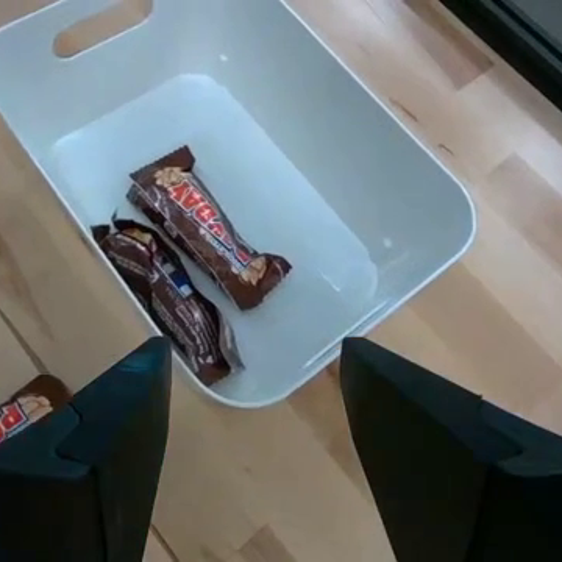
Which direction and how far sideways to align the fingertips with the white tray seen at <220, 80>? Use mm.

With respect to the gripper tips, the lateral displacement of the white tray seen at <220, 80> is 11 mm to the left.

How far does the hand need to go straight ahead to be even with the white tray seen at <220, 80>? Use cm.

Looking down the gripper's axis, the fingertips are behind the white tray seen at <220, 80> by 23.4 cm.

